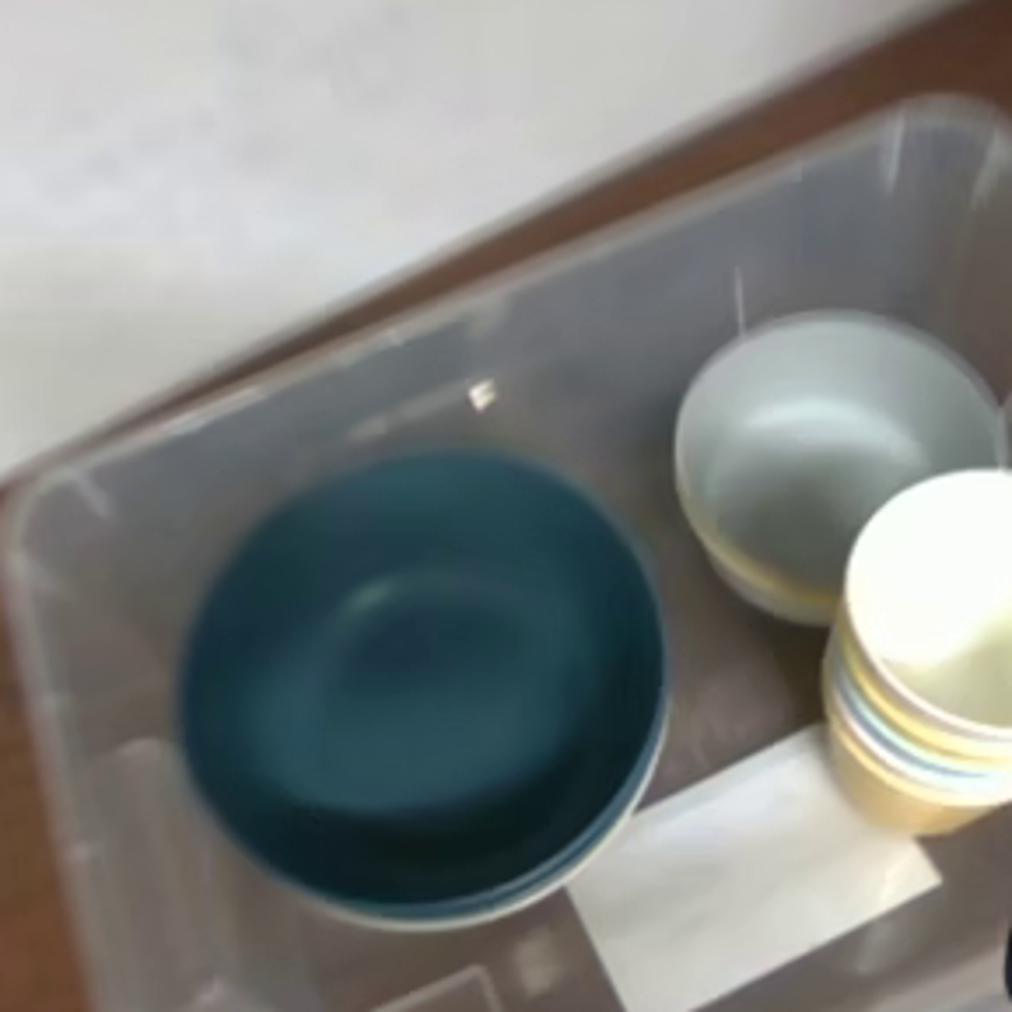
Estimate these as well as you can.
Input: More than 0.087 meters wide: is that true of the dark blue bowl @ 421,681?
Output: yes
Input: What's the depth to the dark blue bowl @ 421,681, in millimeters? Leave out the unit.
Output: 428
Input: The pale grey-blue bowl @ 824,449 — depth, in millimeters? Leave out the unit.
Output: 473
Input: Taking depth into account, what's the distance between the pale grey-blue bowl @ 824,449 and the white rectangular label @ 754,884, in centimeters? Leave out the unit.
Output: 17.7
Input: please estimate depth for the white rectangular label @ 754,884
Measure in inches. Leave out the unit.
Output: 16.4
